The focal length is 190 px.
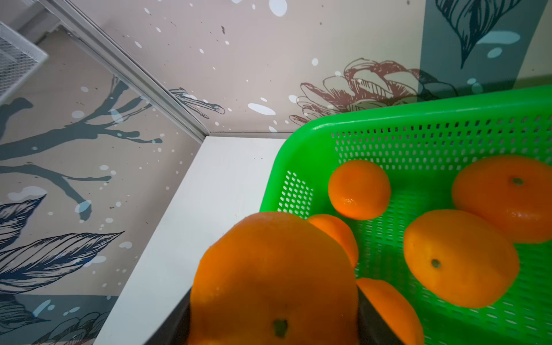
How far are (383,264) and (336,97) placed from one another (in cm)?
24.0

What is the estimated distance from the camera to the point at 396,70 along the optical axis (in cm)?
25.3

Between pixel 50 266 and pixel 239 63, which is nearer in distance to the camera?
pixel 239 63

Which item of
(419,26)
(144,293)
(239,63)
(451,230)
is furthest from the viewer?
(144,293)

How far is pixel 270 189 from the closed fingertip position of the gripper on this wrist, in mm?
153

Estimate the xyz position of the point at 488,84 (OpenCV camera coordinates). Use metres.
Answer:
(0.250, -0.093, 0.225)

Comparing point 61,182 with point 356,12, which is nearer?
point 356,12

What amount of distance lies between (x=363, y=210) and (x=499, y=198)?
11.2cm

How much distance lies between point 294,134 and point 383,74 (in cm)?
14.2

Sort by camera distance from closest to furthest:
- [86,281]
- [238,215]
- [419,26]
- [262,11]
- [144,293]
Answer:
[419,26], [262,11], [238,215], [144,293], [86,281]

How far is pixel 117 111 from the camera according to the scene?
1.494ft

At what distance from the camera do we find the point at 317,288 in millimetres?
66

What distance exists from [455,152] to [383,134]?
0.252 ft

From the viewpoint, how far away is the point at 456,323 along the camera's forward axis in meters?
0.18

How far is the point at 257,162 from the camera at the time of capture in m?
0.42

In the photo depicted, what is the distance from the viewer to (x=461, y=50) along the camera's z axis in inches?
8.28

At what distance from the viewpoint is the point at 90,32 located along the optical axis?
38.2cm

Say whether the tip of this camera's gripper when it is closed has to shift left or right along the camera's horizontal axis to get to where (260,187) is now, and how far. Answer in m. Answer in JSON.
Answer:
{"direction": "left", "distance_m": 0.028}

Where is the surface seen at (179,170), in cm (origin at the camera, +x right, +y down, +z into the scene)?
(-29.1, -0.1, 59.1)

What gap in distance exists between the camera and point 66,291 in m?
0.42

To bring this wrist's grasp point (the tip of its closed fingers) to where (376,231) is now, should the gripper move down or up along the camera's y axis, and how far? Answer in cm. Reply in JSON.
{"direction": "down", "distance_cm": 2.3}

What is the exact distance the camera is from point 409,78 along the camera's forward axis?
25.4 centimetres

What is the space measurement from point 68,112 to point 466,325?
68.3cm

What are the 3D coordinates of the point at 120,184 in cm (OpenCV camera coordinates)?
(-38.1, 3.3, 47.7)

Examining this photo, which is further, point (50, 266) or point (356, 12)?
point (50, 266)

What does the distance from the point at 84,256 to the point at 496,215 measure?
2.284 ft

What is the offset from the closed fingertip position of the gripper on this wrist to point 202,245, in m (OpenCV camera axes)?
(-0.145, 0.090, 0.294)
